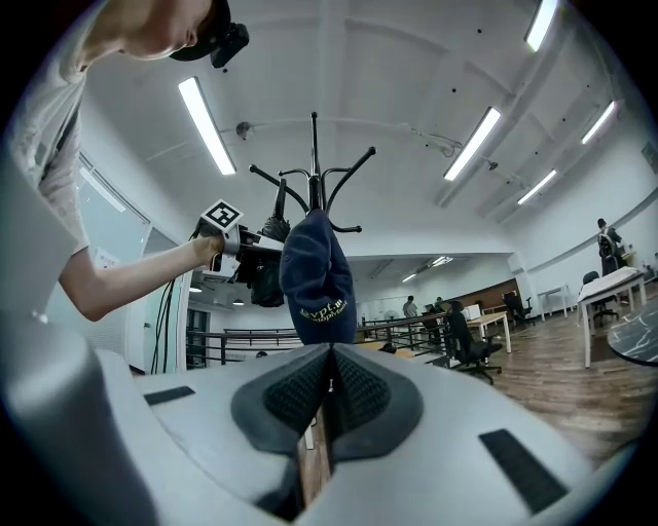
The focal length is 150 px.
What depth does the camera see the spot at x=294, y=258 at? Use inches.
9.6 inches.
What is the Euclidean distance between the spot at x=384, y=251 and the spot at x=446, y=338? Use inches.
88.5 inches.
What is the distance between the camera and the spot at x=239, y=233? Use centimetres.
27.4 centimetres.
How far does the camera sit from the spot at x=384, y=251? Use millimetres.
2943 millimetres.
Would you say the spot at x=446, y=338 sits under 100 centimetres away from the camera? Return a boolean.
False
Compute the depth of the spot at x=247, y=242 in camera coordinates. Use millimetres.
292 millimetres.
